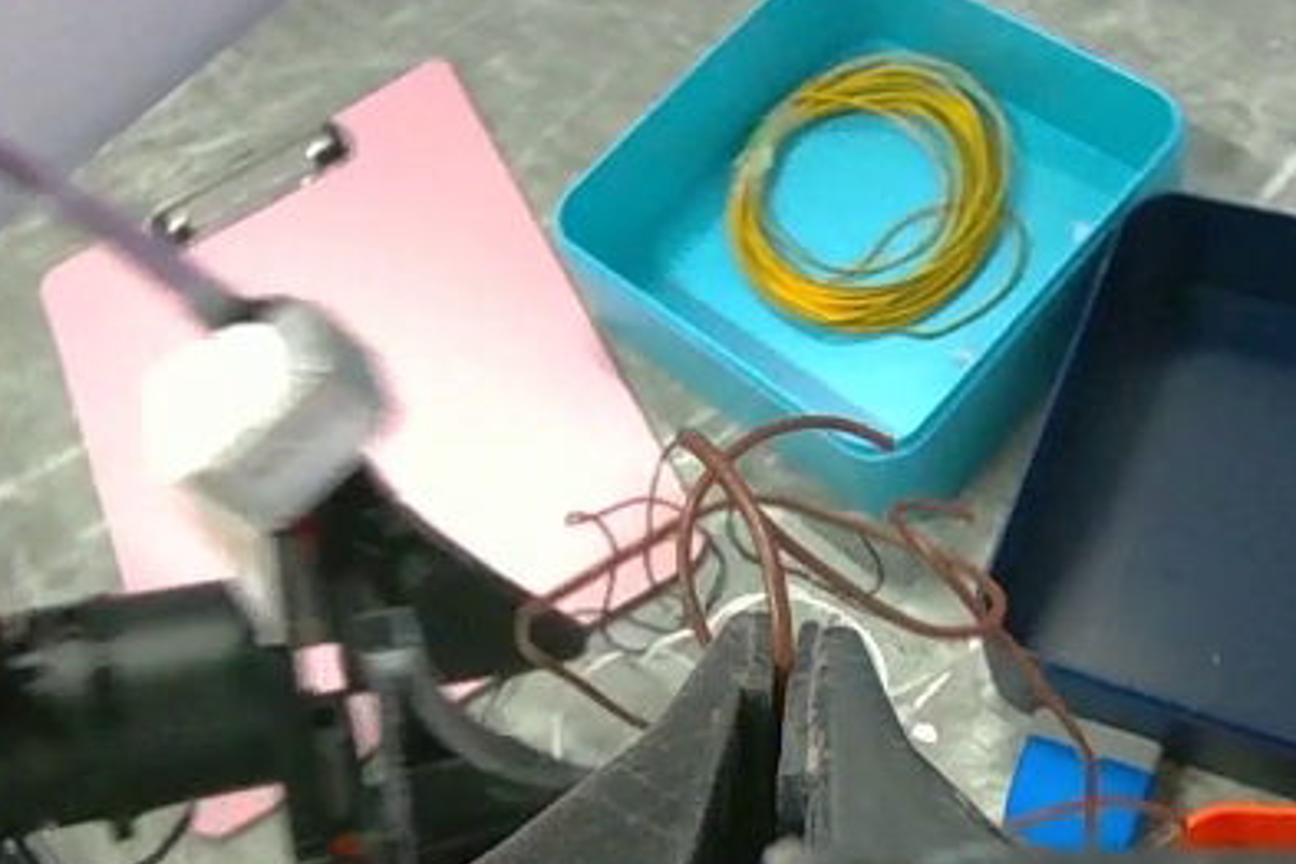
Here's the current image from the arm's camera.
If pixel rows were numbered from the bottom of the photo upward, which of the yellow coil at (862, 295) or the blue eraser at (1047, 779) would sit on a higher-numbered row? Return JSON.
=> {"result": "the yellow coil"}
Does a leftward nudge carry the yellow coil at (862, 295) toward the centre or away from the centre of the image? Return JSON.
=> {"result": "toward the centre"}
